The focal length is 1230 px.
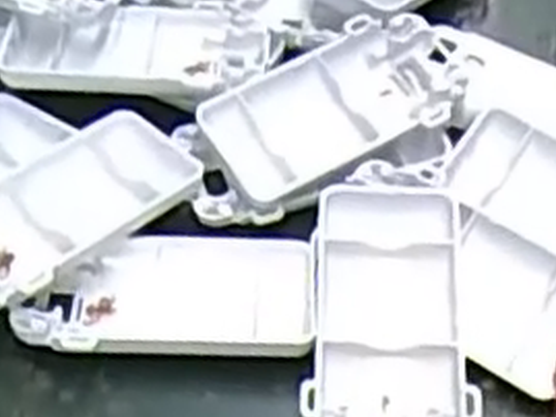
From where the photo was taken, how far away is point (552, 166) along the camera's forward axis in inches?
17.19

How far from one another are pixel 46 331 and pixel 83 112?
93 millimetres

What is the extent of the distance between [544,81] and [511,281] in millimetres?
88

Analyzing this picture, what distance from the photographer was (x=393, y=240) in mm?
398

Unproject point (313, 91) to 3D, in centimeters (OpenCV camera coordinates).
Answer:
(1.3, -4.2, 43.9)

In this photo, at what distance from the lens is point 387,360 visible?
382mm

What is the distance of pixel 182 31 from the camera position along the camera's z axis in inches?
18.30

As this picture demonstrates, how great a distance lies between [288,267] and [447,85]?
0.091m

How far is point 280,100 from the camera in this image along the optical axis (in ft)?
1.418

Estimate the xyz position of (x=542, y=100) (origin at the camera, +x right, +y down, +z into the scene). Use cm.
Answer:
(9.8, -4.0, 44.9)

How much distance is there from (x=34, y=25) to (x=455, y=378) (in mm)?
201

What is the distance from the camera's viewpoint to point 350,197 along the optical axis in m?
0.402

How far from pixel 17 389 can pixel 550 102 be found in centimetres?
21.2

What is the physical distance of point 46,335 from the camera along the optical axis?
380 mm

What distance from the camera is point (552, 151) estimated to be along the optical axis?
17.06 inches

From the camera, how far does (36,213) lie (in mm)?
407

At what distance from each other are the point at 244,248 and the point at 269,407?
5.5 centimetres

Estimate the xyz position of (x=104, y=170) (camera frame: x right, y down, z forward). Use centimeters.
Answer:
(-5.9, -1.3, 42.0)
